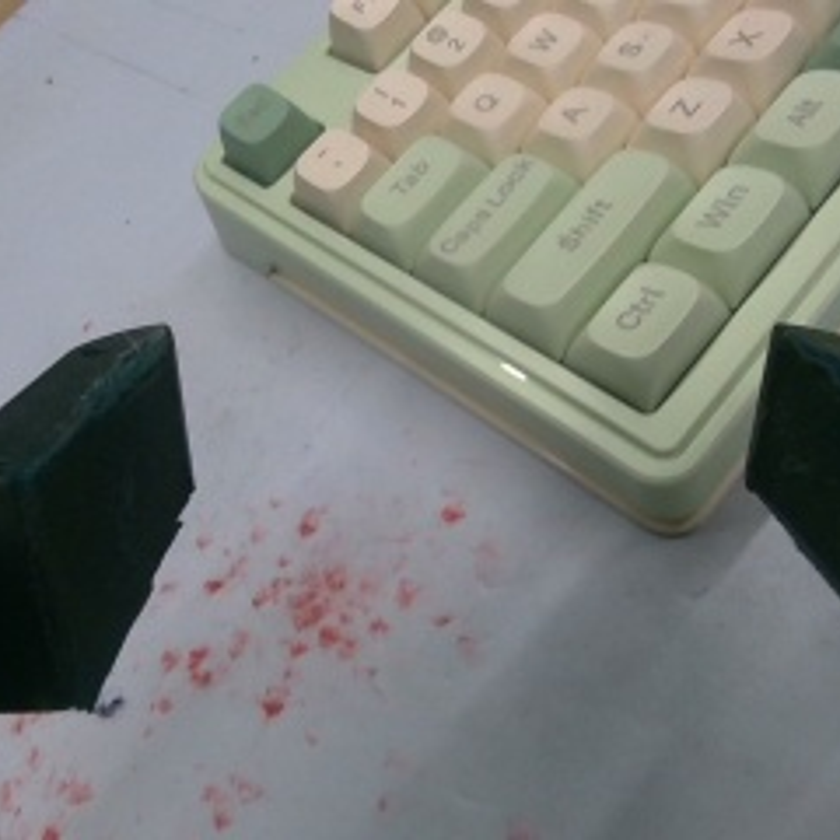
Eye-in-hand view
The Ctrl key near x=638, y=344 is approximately 2.2 cm in width.
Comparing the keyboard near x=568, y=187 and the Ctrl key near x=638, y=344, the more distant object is the keyboard.
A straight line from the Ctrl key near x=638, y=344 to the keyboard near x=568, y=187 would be 4.0 cm long.
